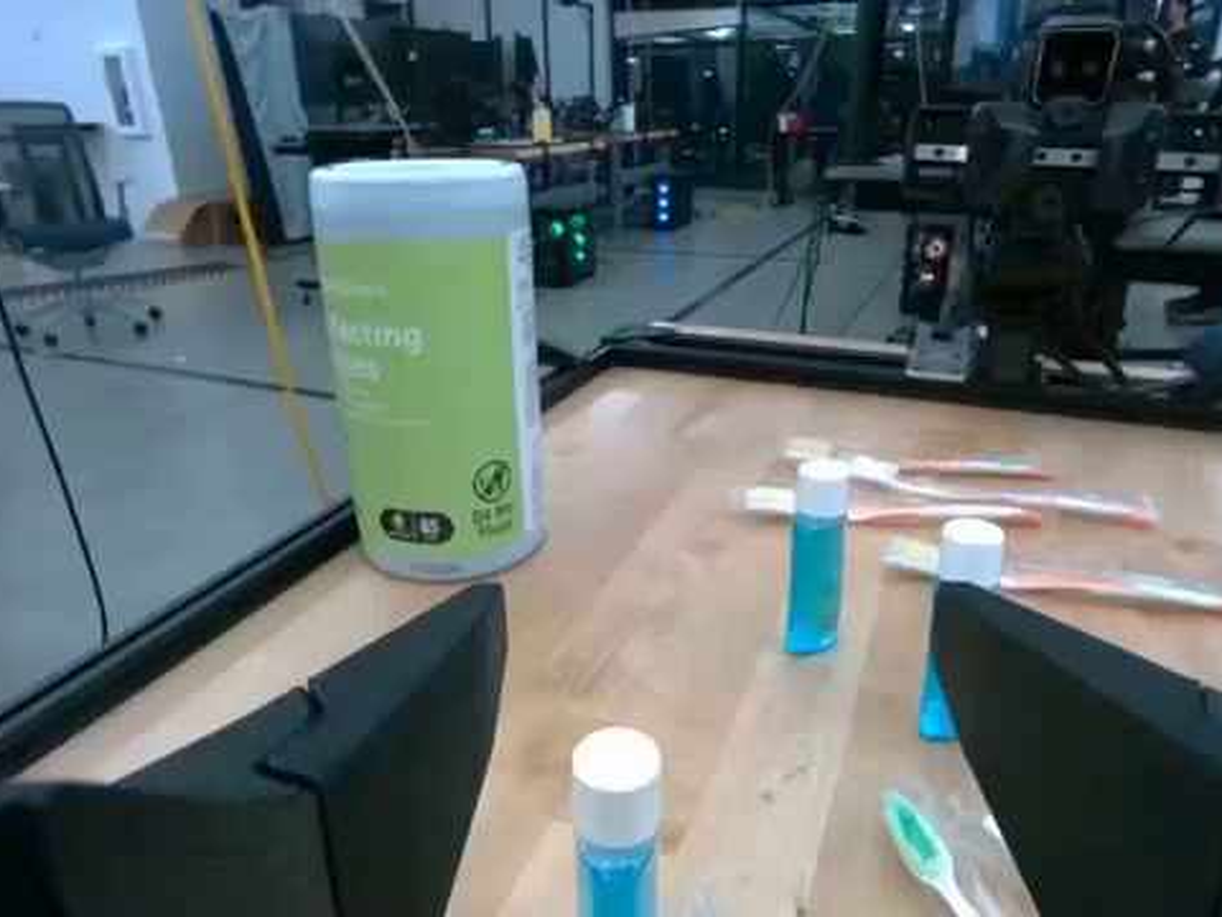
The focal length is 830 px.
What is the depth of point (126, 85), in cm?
526.0
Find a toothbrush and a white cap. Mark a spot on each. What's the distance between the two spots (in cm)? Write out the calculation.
Toothbrush: at (920, 844), depth: about 27.7 cm
White cap: at (614, 755), depth: about 20.6 cm
Offset in the image plane: about 11.5 cm
Depth offset = 27.7 - 20.6 = 7.1 cm
Distance = sqrt(offset in the image plane^2 + depth offset^2) = sqrt(11.5^2 + 7.1^2) = 13.5 cm
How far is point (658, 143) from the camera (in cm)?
568.8
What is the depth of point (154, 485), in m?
2.535
